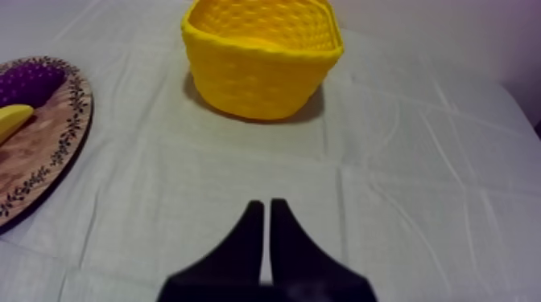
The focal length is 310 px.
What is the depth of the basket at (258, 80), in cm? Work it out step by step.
Physical size ≈ 16.0 cm
Edges: (188, 60), (338, 60)
Size in pixels = 338 - 188 = 150 px
Distance from the camera = focal length * physical size / size in pixels = 310 * 16.0 / 150 = 33.1 cm
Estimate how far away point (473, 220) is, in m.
0.343
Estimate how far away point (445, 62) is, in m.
0.642
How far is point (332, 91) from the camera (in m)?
0.448
